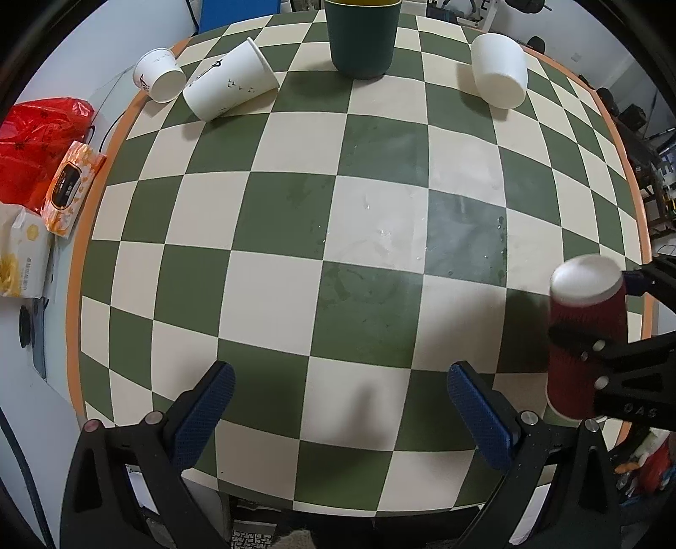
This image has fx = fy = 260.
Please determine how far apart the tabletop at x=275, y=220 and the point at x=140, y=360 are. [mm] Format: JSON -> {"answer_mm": 206}
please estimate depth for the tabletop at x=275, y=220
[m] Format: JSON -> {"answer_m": 0.213}
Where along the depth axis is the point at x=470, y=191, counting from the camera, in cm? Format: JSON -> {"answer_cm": 20.8}
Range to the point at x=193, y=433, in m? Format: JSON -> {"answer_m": 0.069}
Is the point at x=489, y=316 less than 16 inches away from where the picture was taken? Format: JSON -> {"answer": true}
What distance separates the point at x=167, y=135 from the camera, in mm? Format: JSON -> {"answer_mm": 231}
